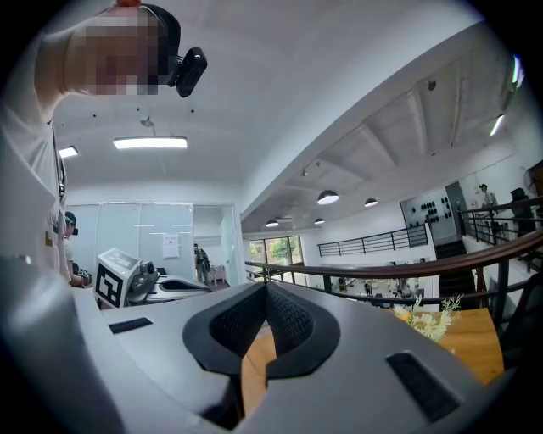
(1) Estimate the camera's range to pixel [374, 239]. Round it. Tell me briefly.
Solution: 518 centimetres or so.
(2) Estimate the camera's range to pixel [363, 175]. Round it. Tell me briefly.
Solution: 464 centimetres or so.
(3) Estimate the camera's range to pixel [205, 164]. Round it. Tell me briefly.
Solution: 290 centimetres or so.
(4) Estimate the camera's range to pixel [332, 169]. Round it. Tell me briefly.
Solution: 419 centimetres or so.
